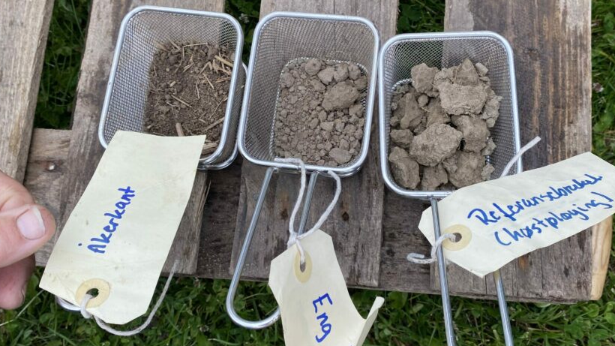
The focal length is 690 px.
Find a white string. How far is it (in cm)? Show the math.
Location: (451, 236)
Edge pixels: (418, 263), (538, 136)
Apparent size = √((538 − 418)² + (263 − 136)²) = 175 px
Physical size ≈ 9.6 cm
Depth = focal length × physical size / apparent size = 690 × 9.6 / 175 = 37.9 cm
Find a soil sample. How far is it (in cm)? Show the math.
Location: (442, 128)
Edge pixels: (424, 190), (466, 58)
Apparent size = √((466 − 424)² + (190 − 58)²) = 139 px
Physical size ≈ 8.8 cm
Depth = focal length × physical size / apparent size = 690 × 8.8 / 139 = 43.7 cm
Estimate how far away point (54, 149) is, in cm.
46.8
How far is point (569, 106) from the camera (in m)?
0.449
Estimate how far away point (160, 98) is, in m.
0.476
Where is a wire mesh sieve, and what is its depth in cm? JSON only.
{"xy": [502, 136], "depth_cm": 44.5}
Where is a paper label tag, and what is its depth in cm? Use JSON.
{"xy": [531, 209], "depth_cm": 36.0}
